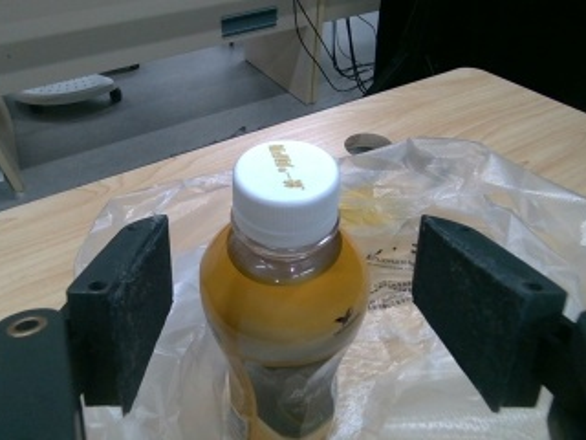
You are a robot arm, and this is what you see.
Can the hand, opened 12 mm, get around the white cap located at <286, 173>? no
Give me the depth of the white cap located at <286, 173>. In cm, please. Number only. 10.7
